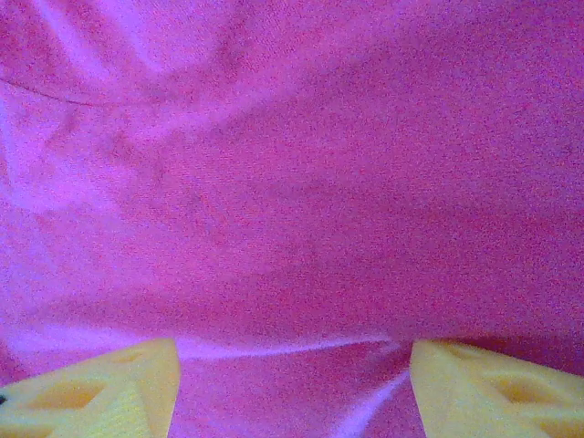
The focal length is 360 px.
Question: Camera-to-spot at pixel (398, 363) range? Give it in centimeters. Just the number.
Answer: 9.7

Question: Which is farther out, the spot at pixel (260, 108) or the spot at pixel (530, 165)?
Answer: spot at pixel (260, 108)

Question: Which of the spot at pixel (403, 265) and the spot at pixel (542, 15) is the camera farther from?
Answer: spot at pixel (403, 265)

